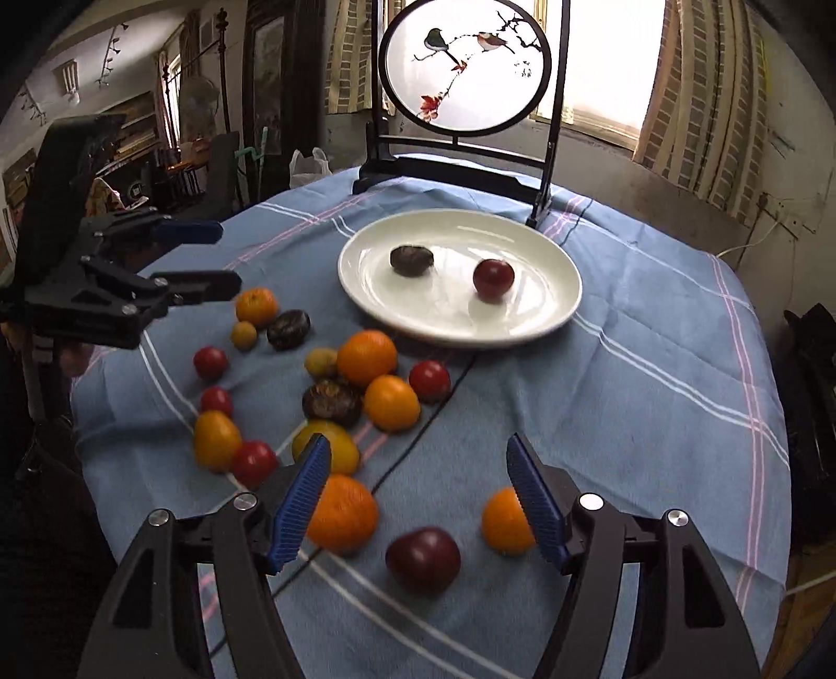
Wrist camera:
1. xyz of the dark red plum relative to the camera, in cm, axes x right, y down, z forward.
(6.8, -7.2, 29.0)
